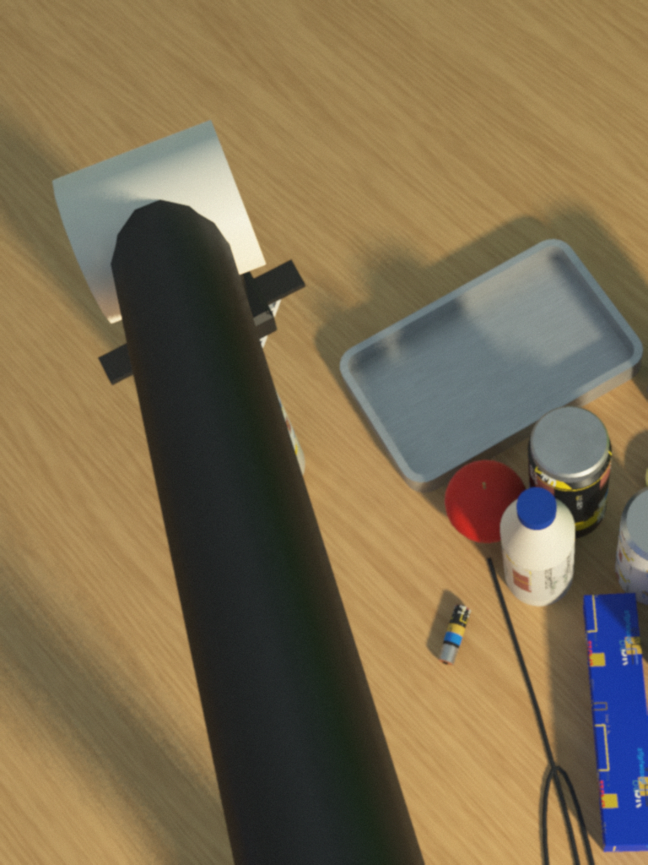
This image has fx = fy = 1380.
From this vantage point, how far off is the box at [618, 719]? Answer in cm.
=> 109.5 cm
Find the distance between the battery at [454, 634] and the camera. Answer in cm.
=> 116.7 cm
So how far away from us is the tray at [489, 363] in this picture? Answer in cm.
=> 127.3 cm
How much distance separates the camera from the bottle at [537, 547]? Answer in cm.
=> 106.2 cm
